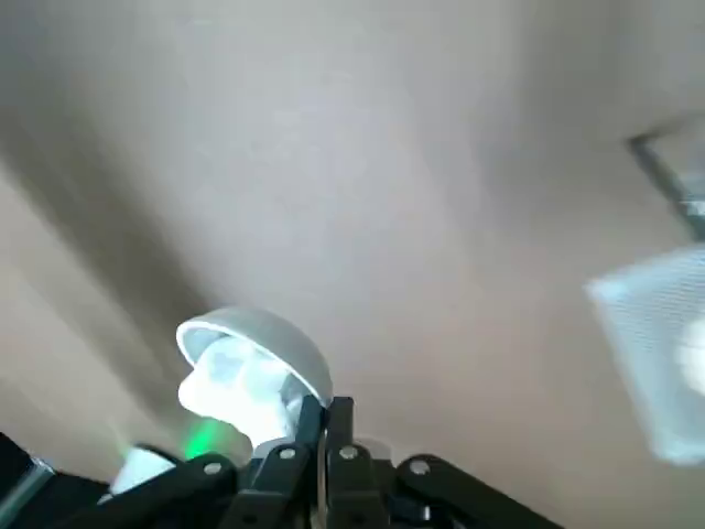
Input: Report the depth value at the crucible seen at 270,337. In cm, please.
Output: 14.5 cm
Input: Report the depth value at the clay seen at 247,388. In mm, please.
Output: 148 mm
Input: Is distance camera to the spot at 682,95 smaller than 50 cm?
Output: Yes
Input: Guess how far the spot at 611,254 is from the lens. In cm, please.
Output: 29.9 cm
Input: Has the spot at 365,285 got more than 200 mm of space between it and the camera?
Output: Yes
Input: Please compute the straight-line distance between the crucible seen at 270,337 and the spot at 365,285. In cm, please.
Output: 25.2 cm
